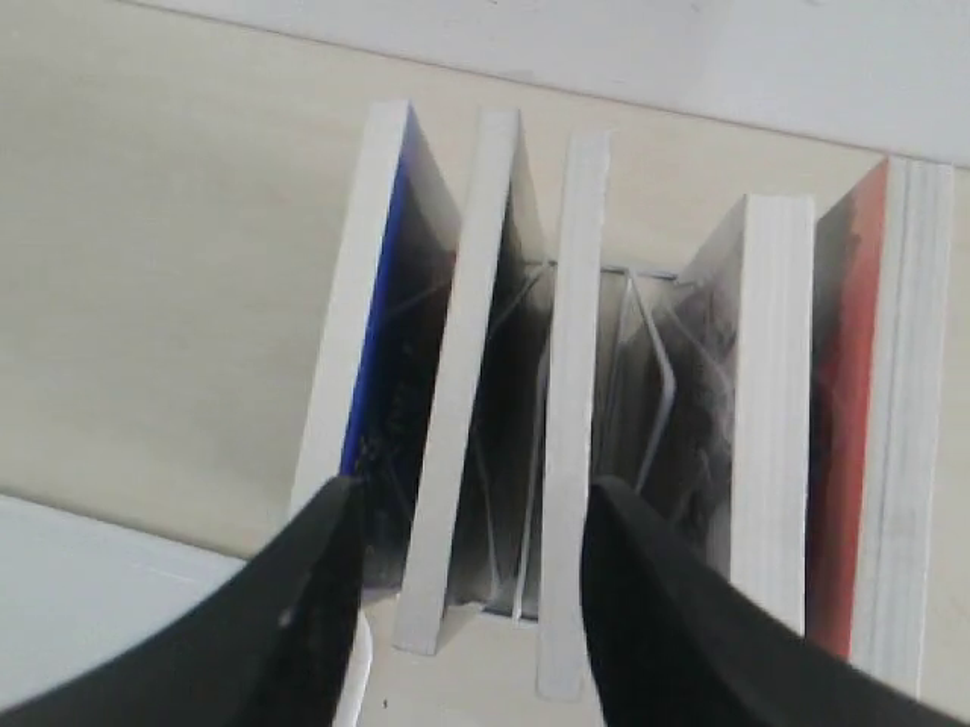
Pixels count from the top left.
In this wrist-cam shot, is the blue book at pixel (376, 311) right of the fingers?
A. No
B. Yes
A
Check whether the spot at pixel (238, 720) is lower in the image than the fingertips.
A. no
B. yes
B
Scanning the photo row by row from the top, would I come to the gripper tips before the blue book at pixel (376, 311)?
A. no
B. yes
A
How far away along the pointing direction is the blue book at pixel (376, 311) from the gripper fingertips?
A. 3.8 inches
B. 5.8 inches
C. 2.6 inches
A
